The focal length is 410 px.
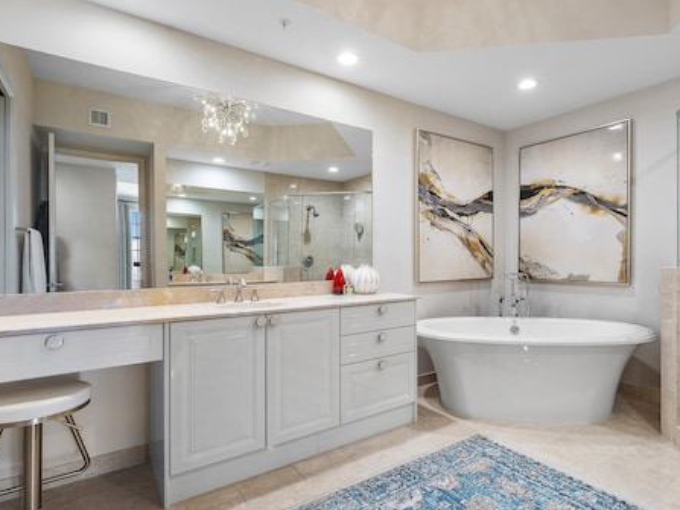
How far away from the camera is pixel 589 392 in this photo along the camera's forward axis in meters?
2.51

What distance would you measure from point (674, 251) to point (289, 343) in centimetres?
281

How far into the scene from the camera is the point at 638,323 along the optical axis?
291 centimetres

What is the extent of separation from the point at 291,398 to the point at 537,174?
298 centimetres

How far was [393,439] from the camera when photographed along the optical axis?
2.50 metres

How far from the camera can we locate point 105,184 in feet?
7.68

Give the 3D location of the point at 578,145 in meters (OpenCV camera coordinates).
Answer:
(2.08, -0.95, 3.32)

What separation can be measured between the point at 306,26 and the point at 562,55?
63.6 inches

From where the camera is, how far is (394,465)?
218 cm

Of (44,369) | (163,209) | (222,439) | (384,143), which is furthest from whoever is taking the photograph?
(384,143)

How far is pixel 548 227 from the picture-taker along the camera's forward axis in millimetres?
3545

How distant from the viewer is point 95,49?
90.3 inches

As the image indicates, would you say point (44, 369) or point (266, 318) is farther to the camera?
point (266, 318)

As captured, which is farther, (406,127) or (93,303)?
(406,127)

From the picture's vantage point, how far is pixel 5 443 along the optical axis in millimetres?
2099

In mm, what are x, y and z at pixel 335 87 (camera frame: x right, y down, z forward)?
(-9, -1213, 3027)

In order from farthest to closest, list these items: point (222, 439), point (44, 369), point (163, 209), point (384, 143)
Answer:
1. point (384, 143)
2. point (163, 209)
3. point (222, 439)
4. point (44, 369)

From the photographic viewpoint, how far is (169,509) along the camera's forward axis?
1952mm

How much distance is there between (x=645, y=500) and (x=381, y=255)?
2191 millimetres

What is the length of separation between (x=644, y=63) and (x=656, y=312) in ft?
5.85

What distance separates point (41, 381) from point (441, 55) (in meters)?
2.78

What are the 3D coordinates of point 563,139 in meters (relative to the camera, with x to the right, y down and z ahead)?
(2.01, -1.04, 3.44)

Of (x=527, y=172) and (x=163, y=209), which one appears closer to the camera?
(x=163, y=209)
